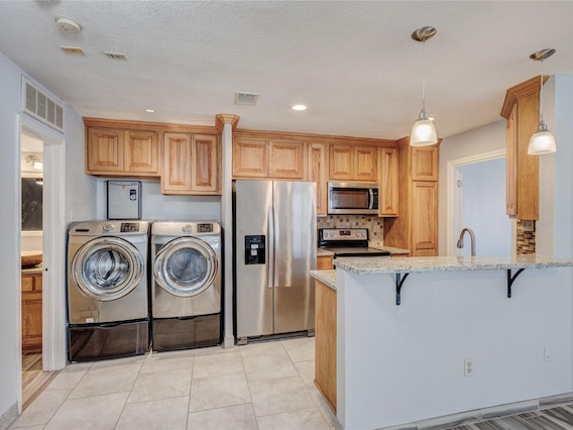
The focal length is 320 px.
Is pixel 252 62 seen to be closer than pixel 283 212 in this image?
Yes

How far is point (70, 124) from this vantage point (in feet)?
10.0

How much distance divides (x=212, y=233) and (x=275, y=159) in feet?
4.12

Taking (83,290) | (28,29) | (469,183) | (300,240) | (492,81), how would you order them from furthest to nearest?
(469,183) → (300,240) → (83,290) → (492,81) → (28,29)

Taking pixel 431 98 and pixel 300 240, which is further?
pixel 300 240

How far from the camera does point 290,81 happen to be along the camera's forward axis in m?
2.46

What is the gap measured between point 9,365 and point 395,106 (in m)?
3.59

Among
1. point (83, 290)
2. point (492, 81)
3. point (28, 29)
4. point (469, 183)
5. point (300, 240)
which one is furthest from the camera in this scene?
point (469, 183)

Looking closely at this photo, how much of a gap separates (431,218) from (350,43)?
9.75 feet

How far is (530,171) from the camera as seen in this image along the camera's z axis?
8.00 ft

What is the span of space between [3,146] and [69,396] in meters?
1.85

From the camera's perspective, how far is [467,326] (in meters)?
2.10

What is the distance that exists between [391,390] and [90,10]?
268 centimetres

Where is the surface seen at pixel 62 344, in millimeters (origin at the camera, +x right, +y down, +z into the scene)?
(-2004, 1158, 2898)

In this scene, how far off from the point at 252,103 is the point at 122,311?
7.59 ft

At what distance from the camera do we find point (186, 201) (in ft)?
13.3

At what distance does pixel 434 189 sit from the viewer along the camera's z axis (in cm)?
425

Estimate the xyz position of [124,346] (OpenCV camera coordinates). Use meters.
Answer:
(-1.55, 1.26, 3.11)

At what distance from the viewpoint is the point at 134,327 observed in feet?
10.3

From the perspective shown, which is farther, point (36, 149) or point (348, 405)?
point (36, 149)

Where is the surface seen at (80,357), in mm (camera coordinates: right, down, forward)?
(-1909, 1321, 3003)

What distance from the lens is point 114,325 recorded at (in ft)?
10.1

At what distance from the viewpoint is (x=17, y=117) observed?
2.22 metres
